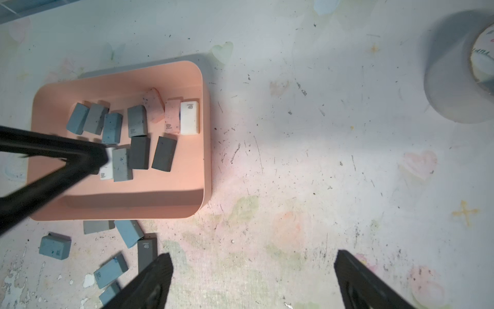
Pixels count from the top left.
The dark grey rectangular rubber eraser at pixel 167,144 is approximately 0.028 meters in width.
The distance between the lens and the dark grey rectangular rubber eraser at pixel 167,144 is 0.257 meters.
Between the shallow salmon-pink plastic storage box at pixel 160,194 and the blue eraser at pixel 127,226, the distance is 0.063 meters.
